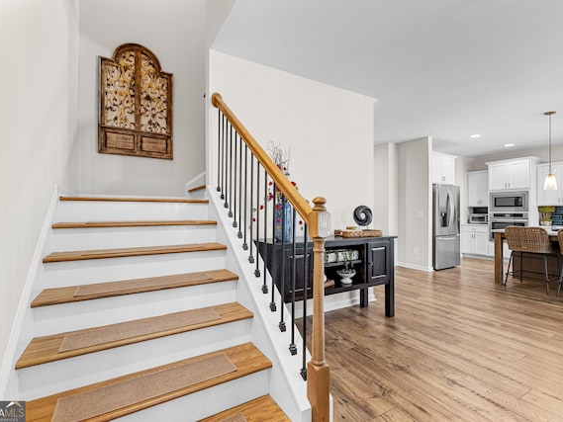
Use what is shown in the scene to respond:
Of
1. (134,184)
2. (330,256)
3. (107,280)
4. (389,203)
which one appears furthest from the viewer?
(389,203)

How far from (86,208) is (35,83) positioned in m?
0.88

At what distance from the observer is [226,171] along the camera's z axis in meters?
2.61

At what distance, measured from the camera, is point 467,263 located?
666cm

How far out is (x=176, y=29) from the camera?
4.01 m

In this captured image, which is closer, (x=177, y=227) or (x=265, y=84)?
(x=177, y=227)

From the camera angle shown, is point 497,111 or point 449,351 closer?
point 449,351

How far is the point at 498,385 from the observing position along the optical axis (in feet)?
6.44

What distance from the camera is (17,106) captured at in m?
1.30

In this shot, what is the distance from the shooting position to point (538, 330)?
2.88 metres

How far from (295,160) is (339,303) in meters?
1.76

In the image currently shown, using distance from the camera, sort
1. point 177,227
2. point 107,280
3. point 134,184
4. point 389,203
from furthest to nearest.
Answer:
1. point 389,203
2. point 134,184
3. point 177,227
4. point 107,280

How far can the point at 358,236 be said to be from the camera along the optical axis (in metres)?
3.08

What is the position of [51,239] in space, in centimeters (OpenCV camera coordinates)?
(-141, 18, 183)

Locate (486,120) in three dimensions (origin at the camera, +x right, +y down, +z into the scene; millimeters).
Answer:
(3220, -1434, 4755)

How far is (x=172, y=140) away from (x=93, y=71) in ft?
3.71

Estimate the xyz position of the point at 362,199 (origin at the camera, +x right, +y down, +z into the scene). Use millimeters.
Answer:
(1022, -151, 3802)

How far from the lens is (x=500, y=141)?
6239mm

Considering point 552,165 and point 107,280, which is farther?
point 552,165

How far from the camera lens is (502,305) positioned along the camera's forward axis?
362cm

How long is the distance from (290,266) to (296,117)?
5.44 ft

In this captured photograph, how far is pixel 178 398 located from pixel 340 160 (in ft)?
9.59

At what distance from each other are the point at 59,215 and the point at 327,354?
2.23 m
